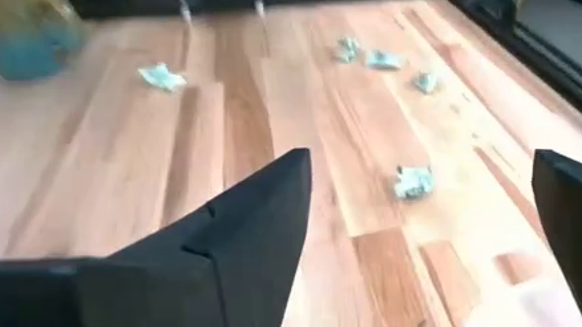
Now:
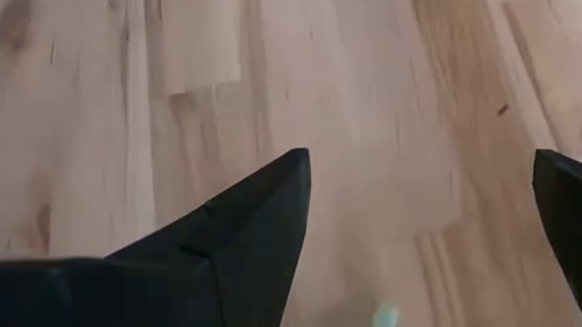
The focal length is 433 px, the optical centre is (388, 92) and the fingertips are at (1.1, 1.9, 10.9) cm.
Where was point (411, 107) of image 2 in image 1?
[352, 323]
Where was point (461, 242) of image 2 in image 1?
out of view
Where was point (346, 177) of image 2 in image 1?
out of view
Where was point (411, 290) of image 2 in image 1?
out of view
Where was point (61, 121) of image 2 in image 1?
out of view
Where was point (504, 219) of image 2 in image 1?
out of view
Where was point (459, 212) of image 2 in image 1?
out of view
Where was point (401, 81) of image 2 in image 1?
[345, 305]
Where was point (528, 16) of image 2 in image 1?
[437, 256]
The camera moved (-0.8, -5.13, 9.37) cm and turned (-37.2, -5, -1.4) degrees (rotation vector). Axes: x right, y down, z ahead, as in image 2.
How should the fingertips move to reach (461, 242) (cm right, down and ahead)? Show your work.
Match in image 1: out of view, so can't triangulate
Estimated depth ≈ 17.4 cm
Right of the camera = (x − centre x) × depth / focal length = (461 − 388) × 17.4 / 433 = 2.9 cm
Down from the camera = (y − centre y) × depth / focal length = (242 − 92) × 17.4 / 433 = 6.0 cm
From the fingertips = (right, down, depth) − fingertips = (2.9, 6.0, 17.4) − (1.1, 1.9, 10.9) = (1.8, 4.1, 6.5) cm
Between the fingers? no
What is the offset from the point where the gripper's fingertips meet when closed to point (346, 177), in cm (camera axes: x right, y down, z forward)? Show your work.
Match in image 1: out of view, so can't triangulate
Estimated depth ≈ 18.5 cm
Right of the camera = (x − centre x) × depth / focal length = (346 − 388) × 18.5 / 433 = -1.8 cm
Down from the camera = (y − centre y) × depth / focal length = (177 − 92) × 18.5 / 433 = 3.6 cm
From the fingertips = (right, down, depth) − fingertips = (-1.8, 3.6, 18.5) − (1.1, 1.9, 10.9) = (-2.9, 1.7, 7.6) cm
Between the fingers? no
